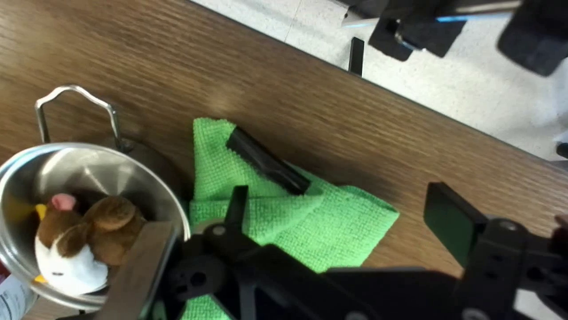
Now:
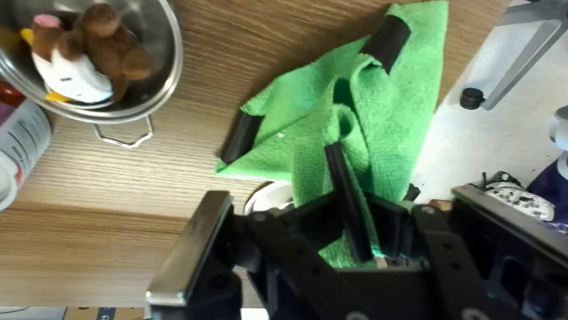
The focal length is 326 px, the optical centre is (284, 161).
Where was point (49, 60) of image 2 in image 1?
[49, 248]
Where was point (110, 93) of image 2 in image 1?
[103, 282]
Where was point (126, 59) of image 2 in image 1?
[129, 250]
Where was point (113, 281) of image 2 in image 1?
out of view
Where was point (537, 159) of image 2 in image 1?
out of view
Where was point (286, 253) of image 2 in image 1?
on the gripper
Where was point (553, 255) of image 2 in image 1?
on the gripper
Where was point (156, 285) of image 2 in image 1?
on the gripper
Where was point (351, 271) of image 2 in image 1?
on the gripper
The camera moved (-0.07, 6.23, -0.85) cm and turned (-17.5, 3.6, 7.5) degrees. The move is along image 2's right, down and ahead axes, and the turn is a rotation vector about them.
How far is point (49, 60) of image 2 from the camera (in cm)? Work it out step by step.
Same point in image 1: (49, 248)
Lens distortion: small
Without the rotation = (49, 248) rotated by (17.5, -3.6, -7.5) degrees = (36, 179)
Disparity in y = 179 - 60 = 119 px
Pixels from centre = 179 - 161 = 18 px
Depth = (focal length * move down - pixels from centre * move ahead) / disparity = (326 * 6.23 - 18 * (-0.85)) / 119 = (2030.98 - (-15.3)) / 119 = 2046.28 / 119 = 17.2 cm
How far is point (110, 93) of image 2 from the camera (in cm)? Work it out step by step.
Same point in image 1: (103, 282)
Lens distortion: small
Without the rotation = (103, 282) rotated by (17.5, -3.6, -7.5) degrees = (100, 202)
Disparity in y = 202 - 93 = 109 px
Pixels from centre = 202 - 161 = 41 px
Depth = (focal length * move down - pixels from centre * move ahead) / disparity = (326 * 6.23 - 41 * (-0.85)) / 109 = (2030.98 - (-34.85)) / 109 = 2065.83 / 109 = 19.0 cm
